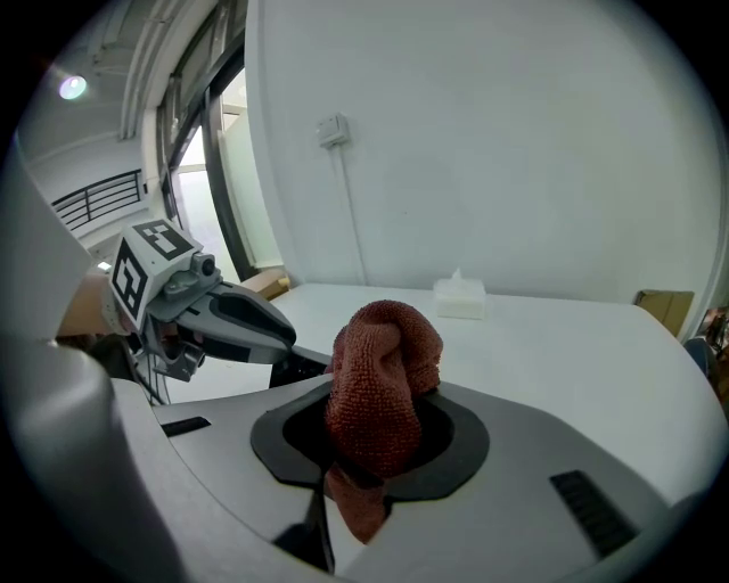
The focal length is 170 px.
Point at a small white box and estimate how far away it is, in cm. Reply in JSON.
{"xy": [459, 298], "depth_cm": 30.6}
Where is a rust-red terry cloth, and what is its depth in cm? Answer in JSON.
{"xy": [388, 349], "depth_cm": 7.3}
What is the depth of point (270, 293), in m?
0.631
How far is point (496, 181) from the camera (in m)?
0.334
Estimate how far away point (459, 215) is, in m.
0.410
